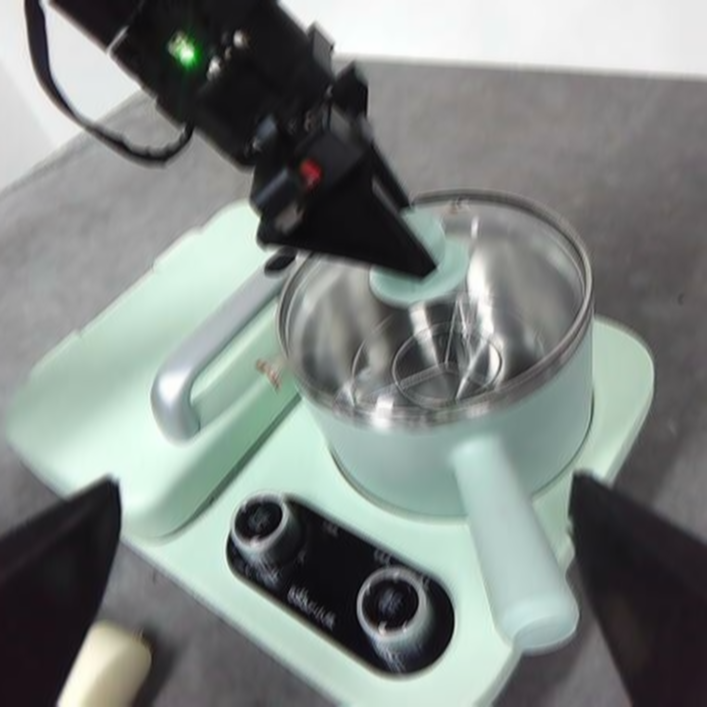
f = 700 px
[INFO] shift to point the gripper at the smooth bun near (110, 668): Left 12.6 centimetres and down 23.5 centimetres.
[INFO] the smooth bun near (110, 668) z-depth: 38.0 centimetres.
